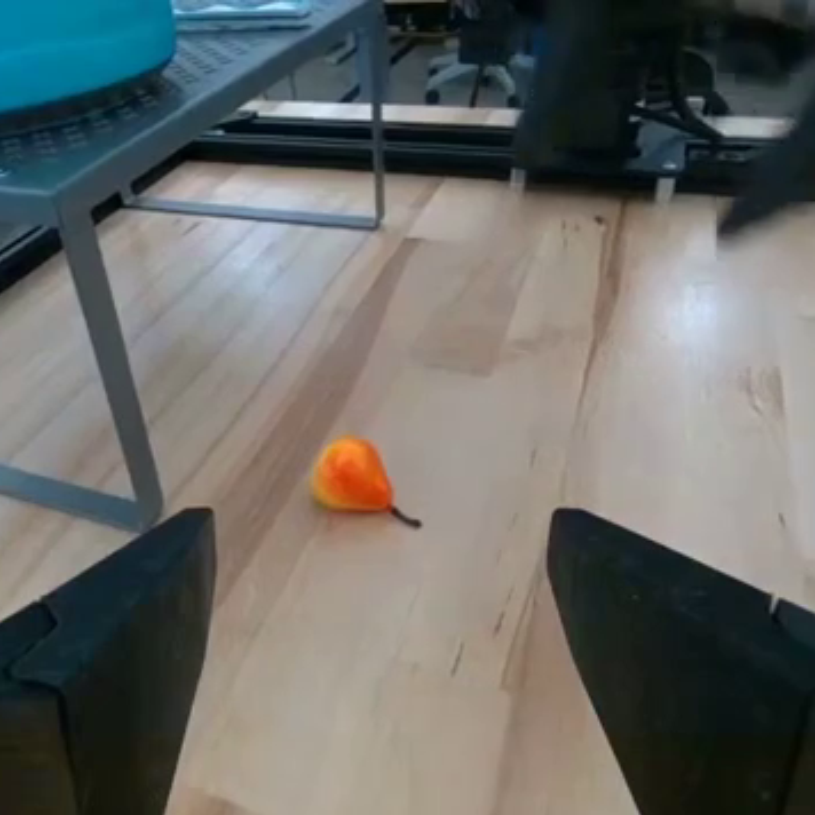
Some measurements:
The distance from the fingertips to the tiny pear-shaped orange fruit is 20 centimeters.
